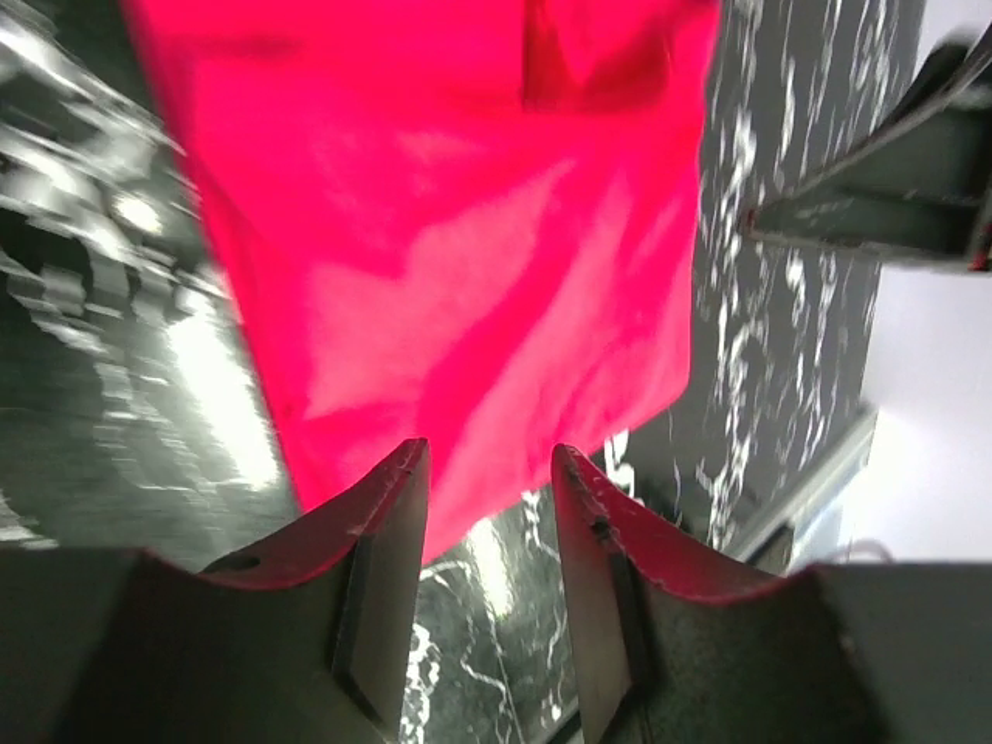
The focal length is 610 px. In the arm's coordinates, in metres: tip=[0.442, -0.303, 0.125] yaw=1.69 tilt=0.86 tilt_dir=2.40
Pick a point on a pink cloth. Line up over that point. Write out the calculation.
Pink cloth: pixel (450, 186)
Spot straight below the gripper: (319, 362)
Error right in the picture ≈ 0.060 m
Error up in the picture ≈ 0.058 m
Picture right, in the arm's axes = (cos(yaw), sin(yaw)) = (cos(1.69), sin(1.69)) = (-0.119, 0.993)
Picture up, in the arm's axes = (-sin(yaw), cos(yaw)) = (-0.993, -0.119)
Move = error right × picture right + error up × picture up = 0.060 × (-0.119, 0.993) + 0.058 × (-0.993, -0.119) = (-0.065, 0.053) m
Target = tip + move = (0.442, -0.303) + (-0.065, 0.053) = (0.377, -0.250) m
Distance to move = √((-0.065)² + 0.053²) = 0.084 m
Lined up to begin with (within 0.02 m)? 0.084 ≥ 0.02, so no
